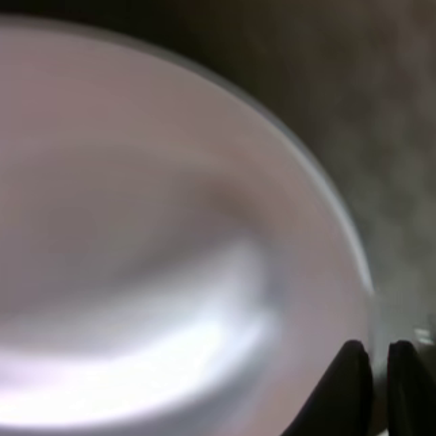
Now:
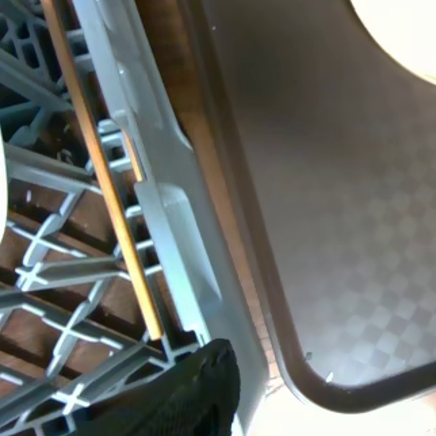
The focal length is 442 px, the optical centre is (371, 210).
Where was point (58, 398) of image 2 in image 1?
out of view
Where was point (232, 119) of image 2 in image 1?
out of view
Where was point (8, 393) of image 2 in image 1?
out of view
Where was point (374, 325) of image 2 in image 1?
out of view
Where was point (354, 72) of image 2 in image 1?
out of view
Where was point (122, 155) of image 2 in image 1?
out of view
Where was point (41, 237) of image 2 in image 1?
out of view
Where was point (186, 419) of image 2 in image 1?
on the gripper
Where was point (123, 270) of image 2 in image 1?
out of view
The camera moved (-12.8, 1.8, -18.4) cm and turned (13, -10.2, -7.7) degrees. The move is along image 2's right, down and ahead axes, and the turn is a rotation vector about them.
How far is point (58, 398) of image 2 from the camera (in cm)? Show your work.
Same point in image 1: out of view, so can't triangulate
Depth by eye ≈ 24.4 cm
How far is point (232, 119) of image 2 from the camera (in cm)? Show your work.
Same point in image 1: out of view, so can't triangulate
Depth by eye ≈ 28.3 cm
